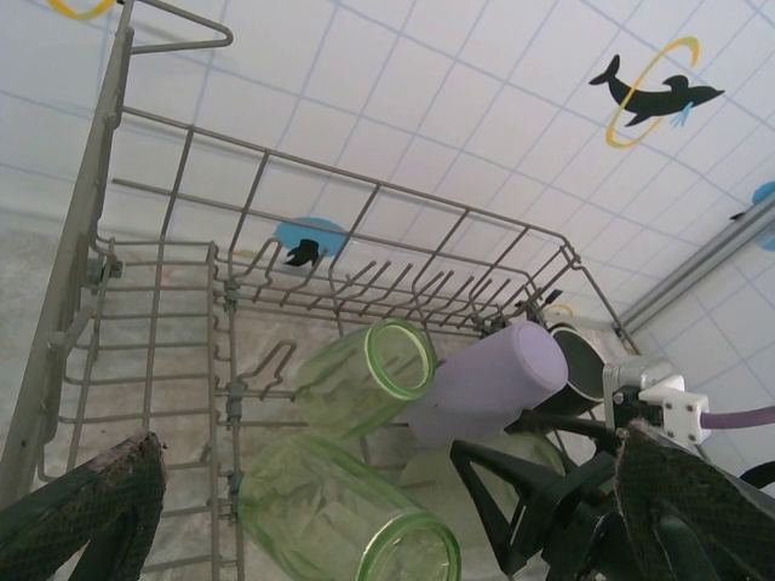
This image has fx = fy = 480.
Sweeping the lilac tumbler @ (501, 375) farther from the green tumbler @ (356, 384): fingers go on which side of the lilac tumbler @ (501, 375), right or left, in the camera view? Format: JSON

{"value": "left"}

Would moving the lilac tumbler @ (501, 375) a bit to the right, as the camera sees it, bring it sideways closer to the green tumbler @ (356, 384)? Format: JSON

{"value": "no"}

